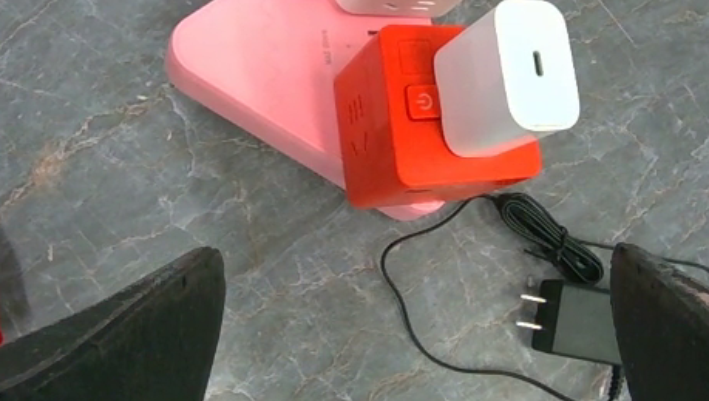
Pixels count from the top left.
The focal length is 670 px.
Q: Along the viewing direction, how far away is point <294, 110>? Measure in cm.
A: 28 cm
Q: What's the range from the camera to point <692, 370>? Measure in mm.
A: 99 mm
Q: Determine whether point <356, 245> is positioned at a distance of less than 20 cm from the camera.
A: No
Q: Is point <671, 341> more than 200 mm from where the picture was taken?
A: No
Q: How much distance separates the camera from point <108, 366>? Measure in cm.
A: 10 cm
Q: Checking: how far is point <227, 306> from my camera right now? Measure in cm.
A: 31 cm
